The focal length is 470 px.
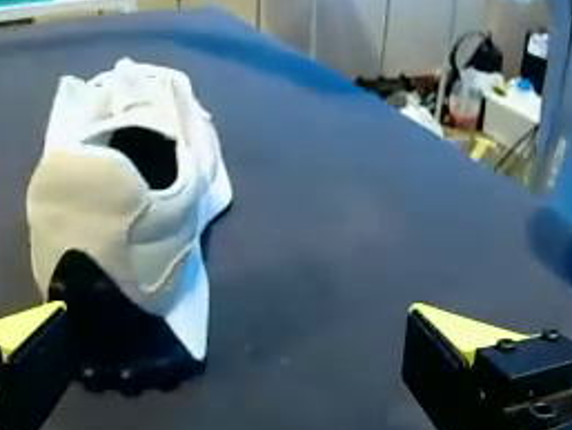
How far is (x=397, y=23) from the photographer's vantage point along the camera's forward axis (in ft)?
8.304

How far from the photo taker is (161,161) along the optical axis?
0.762ft

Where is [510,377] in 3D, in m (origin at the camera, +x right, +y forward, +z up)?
(0.038, 0.071, -0.029)

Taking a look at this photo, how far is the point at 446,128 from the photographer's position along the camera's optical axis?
2.419m

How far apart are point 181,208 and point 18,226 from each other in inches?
7.45

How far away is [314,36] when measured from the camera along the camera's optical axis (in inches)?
92.63

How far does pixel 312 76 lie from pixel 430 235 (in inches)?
14.53

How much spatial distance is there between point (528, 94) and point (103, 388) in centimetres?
260.4

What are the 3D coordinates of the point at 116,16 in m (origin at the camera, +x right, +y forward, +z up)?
(-0.390, 0.968, 0.451)

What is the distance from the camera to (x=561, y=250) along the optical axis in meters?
0.327

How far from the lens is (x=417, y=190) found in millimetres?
396

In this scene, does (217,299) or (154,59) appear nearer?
(217,299)

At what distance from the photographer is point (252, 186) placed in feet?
1.284

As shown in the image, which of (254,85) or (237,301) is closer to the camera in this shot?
(237,301)

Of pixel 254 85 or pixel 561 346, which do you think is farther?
pixel 254 85

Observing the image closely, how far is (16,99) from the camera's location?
529 millimetres

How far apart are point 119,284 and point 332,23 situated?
99.31 inches

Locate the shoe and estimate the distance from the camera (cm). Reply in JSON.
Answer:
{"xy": [123, 201], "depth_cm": 17.7}
